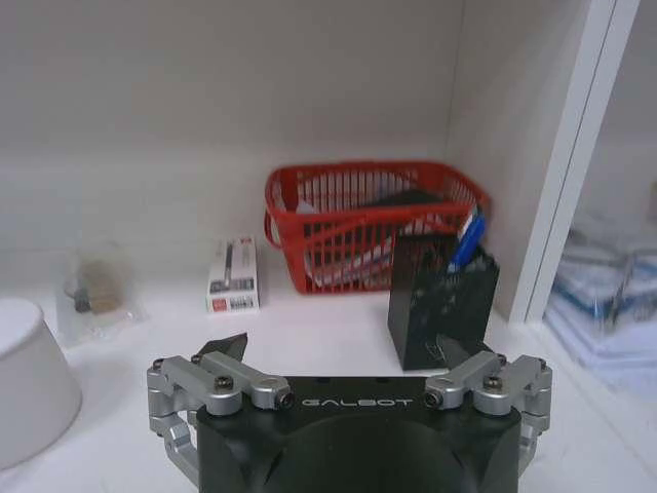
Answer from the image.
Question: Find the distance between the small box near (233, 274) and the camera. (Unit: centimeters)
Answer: ~48.2 centimeters.

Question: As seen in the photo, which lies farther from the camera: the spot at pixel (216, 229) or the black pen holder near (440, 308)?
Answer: The spot at pixel (216, 229).

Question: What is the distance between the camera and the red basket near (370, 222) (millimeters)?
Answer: ~417 millimeters.

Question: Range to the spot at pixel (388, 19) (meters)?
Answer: ~0.492 meters.

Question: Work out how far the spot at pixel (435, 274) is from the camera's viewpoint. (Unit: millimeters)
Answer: ~322 millimeters.

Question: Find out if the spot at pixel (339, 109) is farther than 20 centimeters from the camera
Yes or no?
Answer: Yes.

